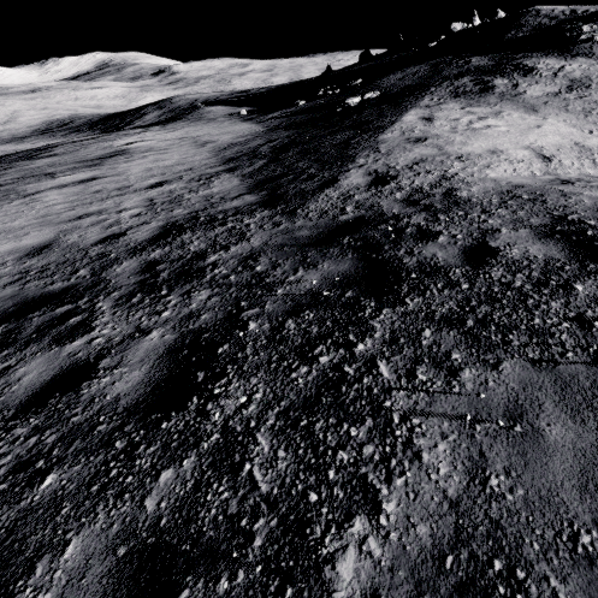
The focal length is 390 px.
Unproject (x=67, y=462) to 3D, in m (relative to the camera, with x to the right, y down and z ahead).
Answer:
(-1.42, 0.99, 2.47)

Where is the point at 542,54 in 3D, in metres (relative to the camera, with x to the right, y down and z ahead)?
(13.32, -13.43, 19.96)

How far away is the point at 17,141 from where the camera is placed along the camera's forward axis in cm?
6287

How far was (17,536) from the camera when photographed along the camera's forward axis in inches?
82.3

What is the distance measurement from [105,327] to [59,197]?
7560 mm

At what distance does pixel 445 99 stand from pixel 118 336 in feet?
51.2

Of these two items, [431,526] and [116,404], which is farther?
[116,404]

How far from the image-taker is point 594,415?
2142 mm

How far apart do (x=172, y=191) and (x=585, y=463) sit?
9.16 meters

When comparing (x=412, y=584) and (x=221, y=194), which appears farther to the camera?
(x=221, y=194)

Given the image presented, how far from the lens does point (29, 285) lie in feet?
17.1

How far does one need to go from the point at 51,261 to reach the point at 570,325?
6.66 m

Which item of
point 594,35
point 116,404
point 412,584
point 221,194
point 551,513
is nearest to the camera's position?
point 412,584

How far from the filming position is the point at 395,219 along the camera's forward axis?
553cm

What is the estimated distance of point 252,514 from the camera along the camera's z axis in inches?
78.0

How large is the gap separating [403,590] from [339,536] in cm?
32

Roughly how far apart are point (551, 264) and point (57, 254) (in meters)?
6.86

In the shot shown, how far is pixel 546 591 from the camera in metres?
1.52

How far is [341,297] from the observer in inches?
147

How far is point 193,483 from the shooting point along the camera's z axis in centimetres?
219

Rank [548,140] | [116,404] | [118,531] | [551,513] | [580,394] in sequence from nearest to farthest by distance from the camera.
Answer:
[551,513] < [118,531] < [580,394] < [116,404] < [548,140]

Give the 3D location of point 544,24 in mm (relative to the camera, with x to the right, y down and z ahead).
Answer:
(17292, -19370, 25482)

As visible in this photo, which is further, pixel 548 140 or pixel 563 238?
pixel 548 140
